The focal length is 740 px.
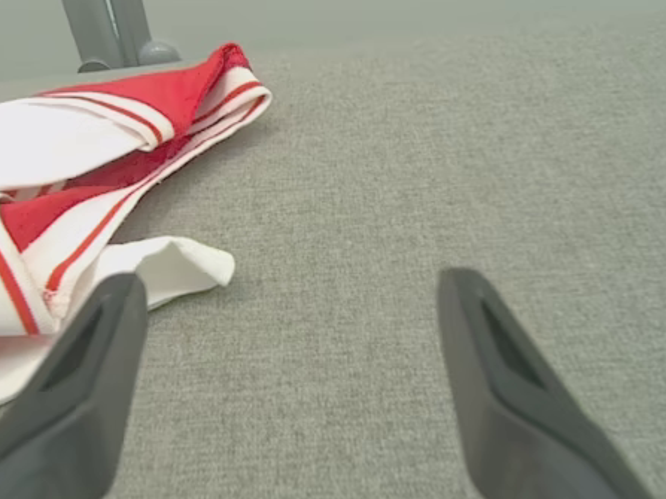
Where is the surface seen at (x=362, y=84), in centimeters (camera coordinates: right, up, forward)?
(1.3, 7.4, 32.9)

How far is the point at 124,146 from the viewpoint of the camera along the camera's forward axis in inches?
10.16

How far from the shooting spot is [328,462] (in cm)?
18.8

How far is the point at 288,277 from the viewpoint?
0.24 m

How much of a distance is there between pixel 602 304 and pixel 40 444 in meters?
0.19

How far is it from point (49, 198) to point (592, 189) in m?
0.19

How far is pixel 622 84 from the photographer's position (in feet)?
1.05

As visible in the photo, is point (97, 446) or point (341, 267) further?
point (341, 267)

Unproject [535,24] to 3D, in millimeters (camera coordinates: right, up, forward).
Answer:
(98, 110, 366)

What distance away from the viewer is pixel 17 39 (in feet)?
1.81

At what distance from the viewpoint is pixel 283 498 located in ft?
0.59

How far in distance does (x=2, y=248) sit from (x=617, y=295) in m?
0.18

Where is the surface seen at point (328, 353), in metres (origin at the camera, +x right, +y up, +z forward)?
(-0.002, -0.030, 0.213)

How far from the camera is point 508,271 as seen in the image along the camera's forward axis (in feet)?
0.77

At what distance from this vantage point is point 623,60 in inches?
13.28

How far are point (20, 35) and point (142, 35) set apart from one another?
96 mm

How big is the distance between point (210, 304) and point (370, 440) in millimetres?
68

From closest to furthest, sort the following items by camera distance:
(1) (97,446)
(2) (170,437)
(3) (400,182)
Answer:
(1) (97,446) < (2) (170,437) < (3) (400,182)

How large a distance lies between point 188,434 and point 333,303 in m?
0.06

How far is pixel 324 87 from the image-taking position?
12.93 inches

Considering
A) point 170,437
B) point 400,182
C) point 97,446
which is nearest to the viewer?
point 97,446

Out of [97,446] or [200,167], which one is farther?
[200,167]
